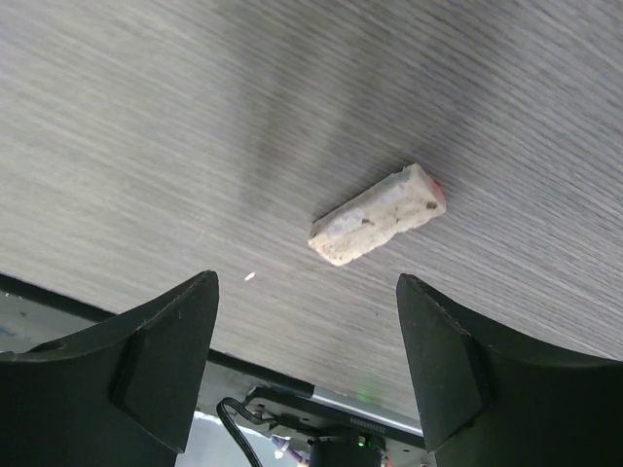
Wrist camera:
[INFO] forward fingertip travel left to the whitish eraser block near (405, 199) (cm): 1.4
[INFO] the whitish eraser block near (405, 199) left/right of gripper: right
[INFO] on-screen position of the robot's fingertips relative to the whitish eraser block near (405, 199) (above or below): below
